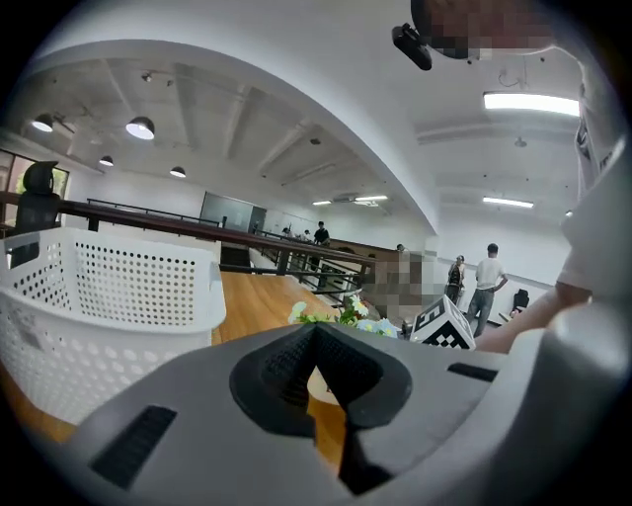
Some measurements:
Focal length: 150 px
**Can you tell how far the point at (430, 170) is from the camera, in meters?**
approx. 2.80 m

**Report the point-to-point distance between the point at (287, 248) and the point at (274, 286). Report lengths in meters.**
approx. 0.36 m

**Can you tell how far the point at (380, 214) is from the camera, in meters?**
approx. 5.40 m

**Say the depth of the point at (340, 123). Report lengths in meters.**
approx. 1.11 m

